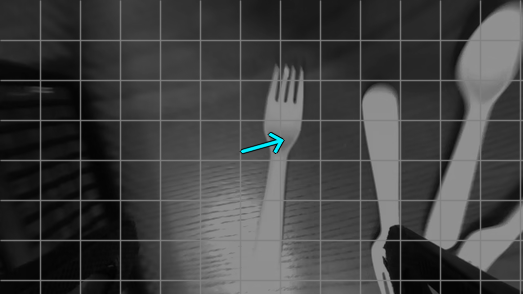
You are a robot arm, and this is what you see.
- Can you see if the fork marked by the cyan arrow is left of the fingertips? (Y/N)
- N
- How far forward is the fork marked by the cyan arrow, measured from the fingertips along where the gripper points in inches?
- 4.1 in
